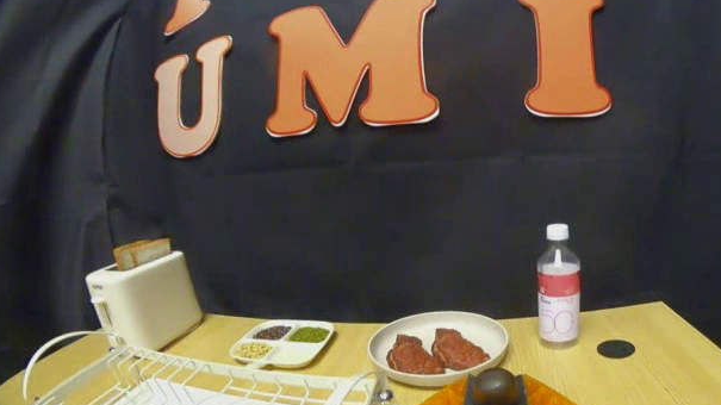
1. Guess how far the divided dish at (283,343) is from the lens. I need it in inches. Return JSON.
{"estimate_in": 22.2}
2. Pick the farther one: pixel (187,384) or pixel (304,57). Return JSON.
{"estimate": "pixel (304,57)"}
3. Estimate how far from the lens pixel (191,49) is. I need it in inches. Return JSON.
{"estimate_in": 32.7}
